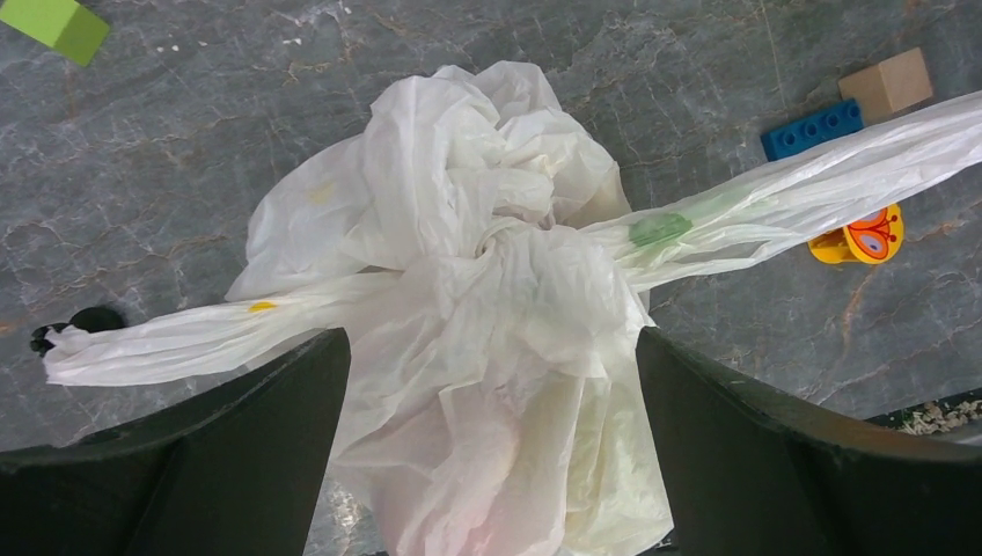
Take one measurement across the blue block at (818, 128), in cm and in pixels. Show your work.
True span ≈ 6.5 cm
Endpoints: (765, 148), (860, 113)
Span in pixels = √((860 − 765)² + (148 − 113)²) = 101 px
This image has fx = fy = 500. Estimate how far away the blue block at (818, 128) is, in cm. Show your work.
Depth = focal length × true span / span in pixels = 500 × 6.5 / 101 = 32.2 cm
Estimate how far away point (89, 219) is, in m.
0.253
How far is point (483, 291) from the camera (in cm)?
15.9
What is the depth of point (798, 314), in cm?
32.2
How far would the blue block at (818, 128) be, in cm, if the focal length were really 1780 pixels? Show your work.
Depth = focal length × true span / span in pixels = 1780 × 6.5 / 101 = 114.6 cm
